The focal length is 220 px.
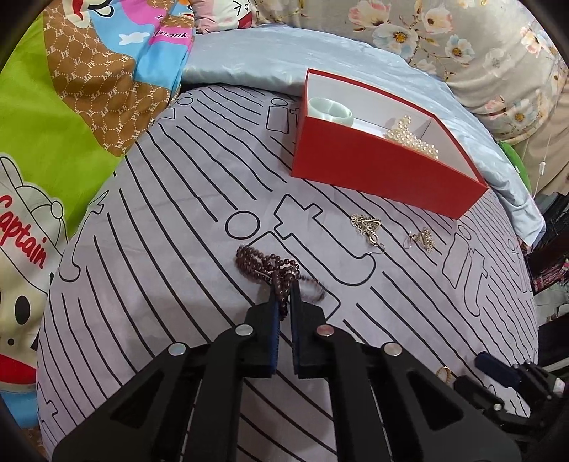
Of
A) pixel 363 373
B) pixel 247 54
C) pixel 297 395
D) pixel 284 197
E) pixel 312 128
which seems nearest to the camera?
pixel 363 373

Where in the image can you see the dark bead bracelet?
(265, 265)

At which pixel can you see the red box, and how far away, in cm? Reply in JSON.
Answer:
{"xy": [373, 171], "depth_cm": 18.5}

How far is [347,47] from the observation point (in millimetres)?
641

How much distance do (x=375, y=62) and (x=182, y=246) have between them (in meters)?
0.881

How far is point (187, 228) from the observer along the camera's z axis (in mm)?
153

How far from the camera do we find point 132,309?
0.113m

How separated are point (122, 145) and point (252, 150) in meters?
0.221

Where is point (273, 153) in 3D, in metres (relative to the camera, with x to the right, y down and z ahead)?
(-0.012, -0.080, 0.216)

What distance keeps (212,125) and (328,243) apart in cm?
19.1

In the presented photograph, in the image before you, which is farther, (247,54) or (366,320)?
(247,54)

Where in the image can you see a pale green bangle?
(329,112)

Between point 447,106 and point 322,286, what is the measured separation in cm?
85.9

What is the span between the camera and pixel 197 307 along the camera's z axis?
0.412ft

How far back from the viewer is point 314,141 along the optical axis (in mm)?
168

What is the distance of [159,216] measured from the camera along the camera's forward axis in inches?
6.00

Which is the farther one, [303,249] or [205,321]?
[303,249]

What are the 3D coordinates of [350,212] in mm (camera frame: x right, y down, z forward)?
(59, -17, 191)

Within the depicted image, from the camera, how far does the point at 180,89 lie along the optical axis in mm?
289

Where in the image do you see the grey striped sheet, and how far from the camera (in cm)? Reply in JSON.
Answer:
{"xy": [178, 220], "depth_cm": 15.4}

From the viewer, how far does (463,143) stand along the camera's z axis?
0.329 metres
